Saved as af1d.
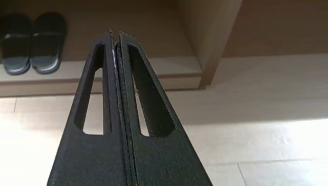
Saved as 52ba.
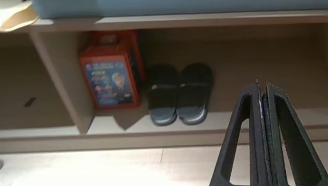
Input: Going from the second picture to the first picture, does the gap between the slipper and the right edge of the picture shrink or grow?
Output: grow
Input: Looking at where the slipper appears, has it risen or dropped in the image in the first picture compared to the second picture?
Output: risen
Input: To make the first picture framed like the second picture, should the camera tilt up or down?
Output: up
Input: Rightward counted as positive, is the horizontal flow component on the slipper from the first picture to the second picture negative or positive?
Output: positive
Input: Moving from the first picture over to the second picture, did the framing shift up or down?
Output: up
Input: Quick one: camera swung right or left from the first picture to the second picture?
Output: left
